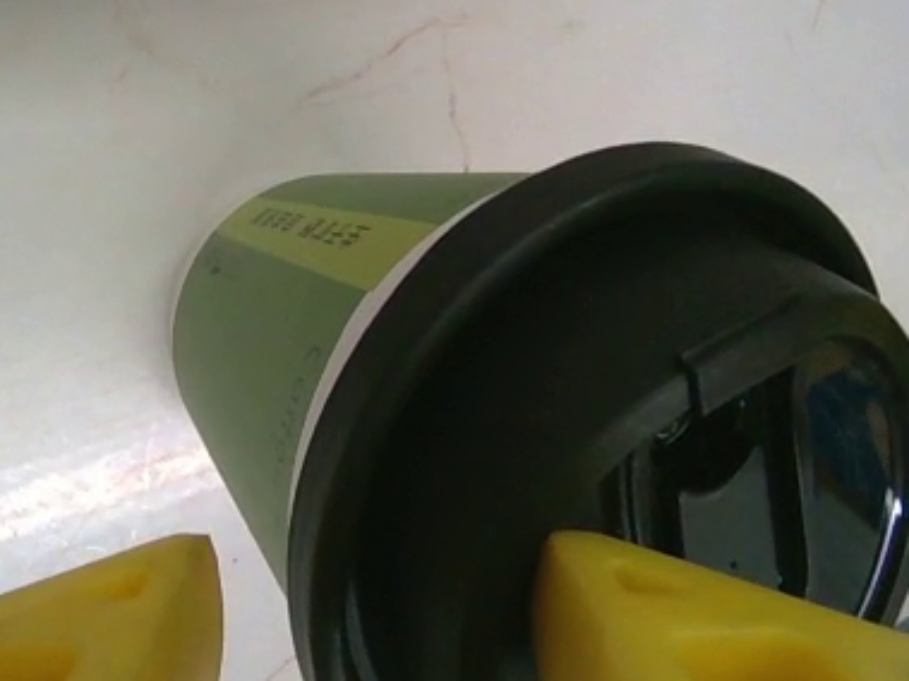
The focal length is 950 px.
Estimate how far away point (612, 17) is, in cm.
23.7
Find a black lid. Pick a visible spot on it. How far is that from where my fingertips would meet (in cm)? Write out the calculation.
Where the fingertips would meet: at (379, 582), depth ≈ 9.4 cm
Black lid: at (646, 351), depth ≈ 9.0 cm
Ahead = object depth - fingertip depth = 9.0 - 9.4 = -0.4 cm
Right of the fingertips ≈ 2.6 cm
Down from the fingertips ≈ -2.3 cm
Total distance = √(ahead² + right² + down²) = √((-0.4)² + 2.6² + (-2.3)²) = 3.5 cm
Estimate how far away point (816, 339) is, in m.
0.096
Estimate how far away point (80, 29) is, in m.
0.181
